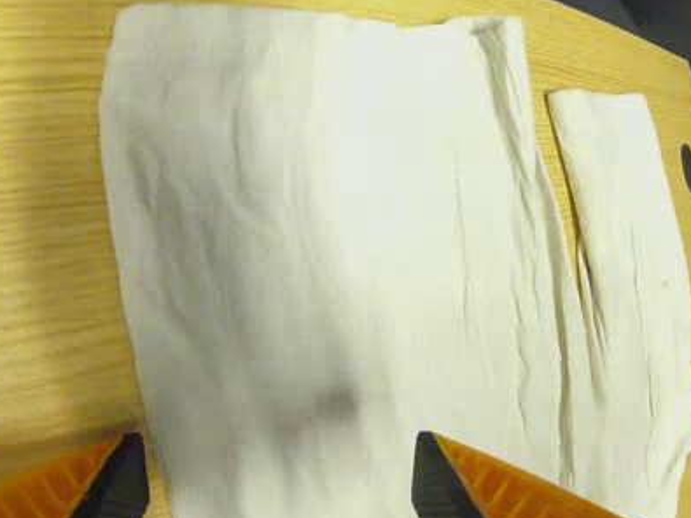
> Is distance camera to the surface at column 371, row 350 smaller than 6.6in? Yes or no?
no
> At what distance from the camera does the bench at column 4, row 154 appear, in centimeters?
Somewhere near 14.1cm.
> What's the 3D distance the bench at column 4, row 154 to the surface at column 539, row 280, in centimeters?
roughly 25.1cm
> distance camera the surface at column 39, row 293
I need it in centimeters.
Roughly 14.7cm.
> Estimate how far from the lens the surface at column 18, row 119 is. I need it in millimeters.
The camera is 144mm from the surface at column 18, row 119.
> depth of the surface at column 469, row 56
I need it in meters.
Roughly 0.267m from the viewpoint.
